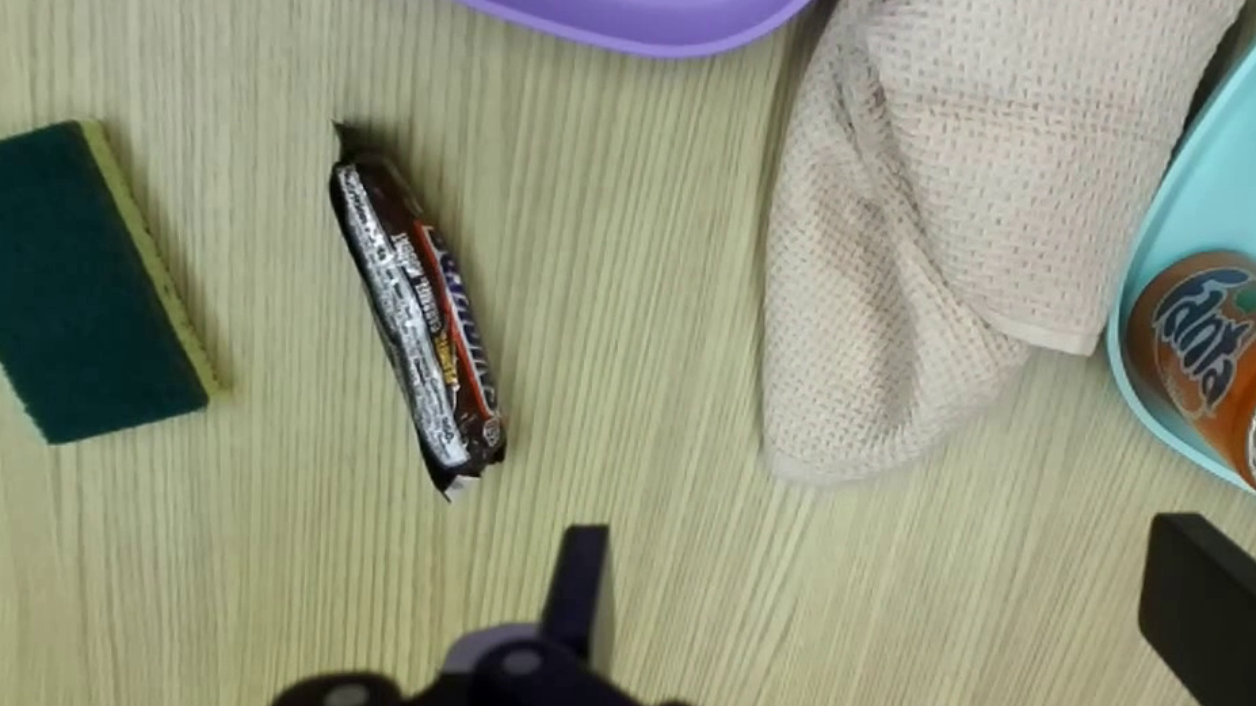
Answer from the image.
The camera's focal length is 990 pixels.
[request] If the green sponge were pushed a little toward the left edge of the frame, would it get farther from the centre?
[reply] Yes
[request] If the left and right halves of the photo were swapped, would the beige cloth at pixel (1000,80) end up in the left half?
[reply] Yes
